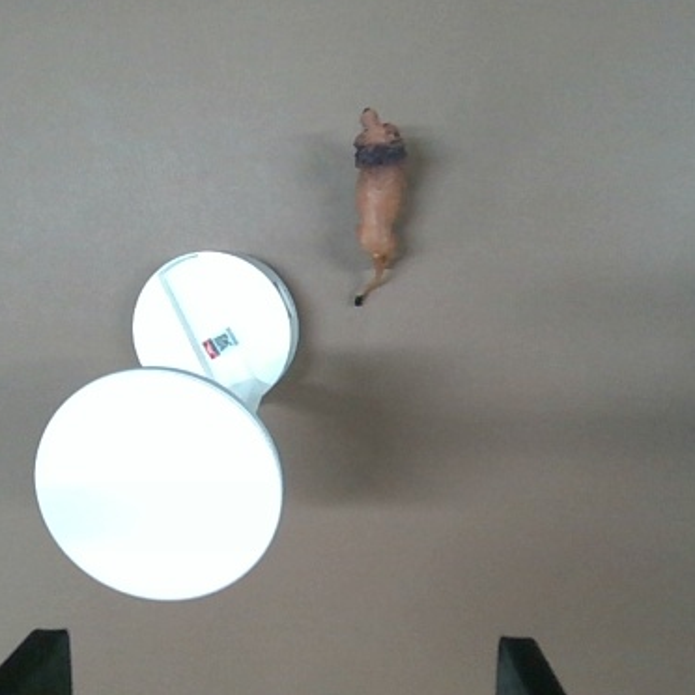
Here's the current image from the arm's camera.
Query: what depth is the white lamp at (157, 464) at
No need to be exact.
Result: 33 cm
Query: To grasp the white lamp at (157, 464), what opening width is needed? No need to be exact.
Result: 10 cm
